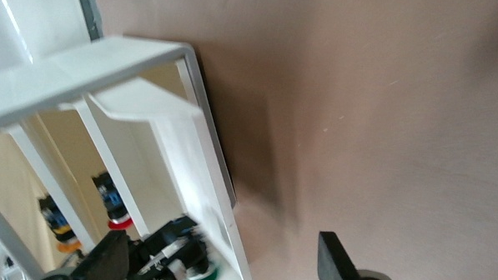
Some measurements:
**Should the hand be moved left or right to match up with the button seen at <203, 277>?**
left

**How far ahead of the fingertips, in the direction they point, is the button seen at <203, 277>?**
23.9 centimeters

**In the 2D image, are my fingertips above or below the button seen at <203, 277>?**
above

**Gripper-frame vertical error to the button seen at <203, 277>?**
15.5 centimeters down

